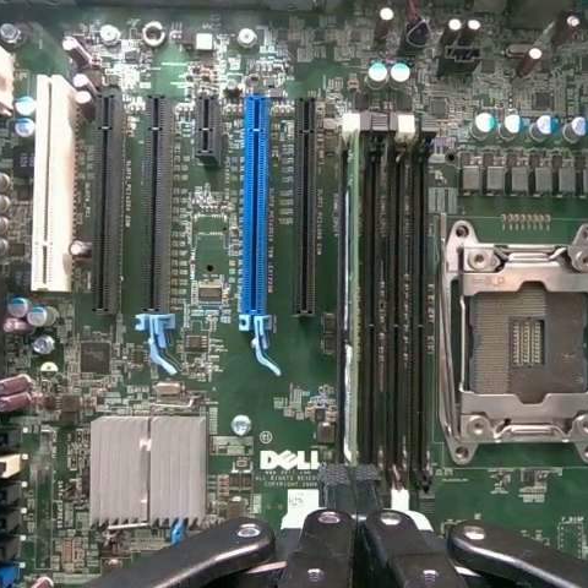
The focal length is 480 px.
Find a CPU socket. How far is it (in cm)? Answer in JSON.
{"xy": [529, 349], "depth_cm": 20.5}
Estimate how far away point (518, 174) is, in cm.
20.3
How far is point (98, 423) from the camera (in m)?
0.188
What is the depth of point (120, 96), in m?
0.203
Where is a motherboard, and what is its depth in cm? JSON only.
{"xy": [391, 238], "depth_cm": 20.4}
